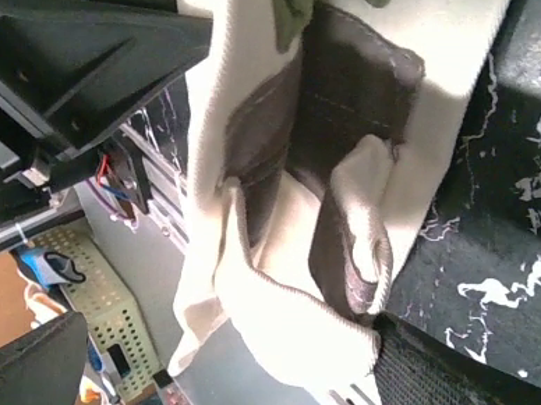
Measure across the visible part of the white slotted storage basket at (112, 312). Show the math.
Real size ≈ 29.2 cm
Edges: (60, 227), (148, 385)
Apparent size = √((148 - 60)² + (385 - 227)²) = 181 px
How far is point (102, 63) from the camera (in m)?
0.218
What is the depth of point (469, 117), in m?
0.147
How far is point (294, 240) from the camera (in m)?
0.236
